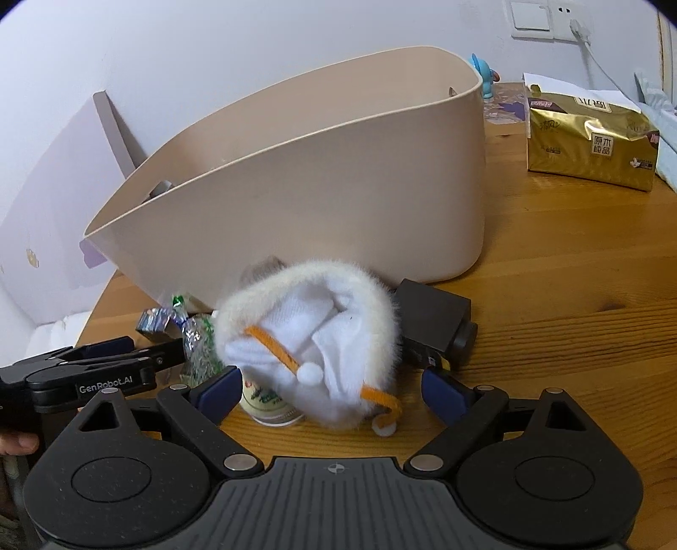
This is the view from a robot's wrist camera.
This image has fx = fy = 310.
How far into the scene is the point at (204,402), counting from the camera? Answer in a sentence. The z-distance from the camera to the point at (204,402) is 9.5 centimeters.
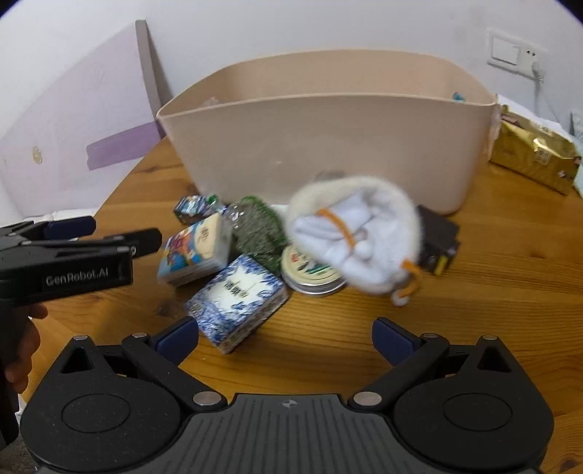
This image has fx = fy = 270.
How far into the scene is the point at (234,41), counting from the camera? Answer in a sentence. The z-distance from the camera to the point at (234,41) is 46.9 centimeters.
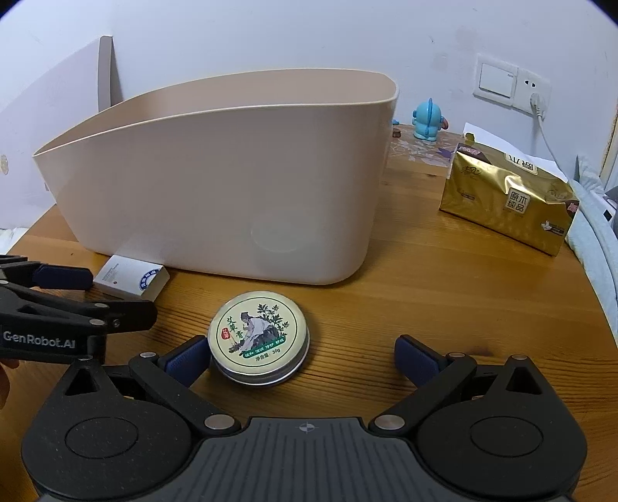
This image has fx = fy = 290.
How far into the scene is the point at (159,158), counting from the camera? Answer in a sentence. The z-distance from the camera to the point at (159,158) is 12.3 centimeters.
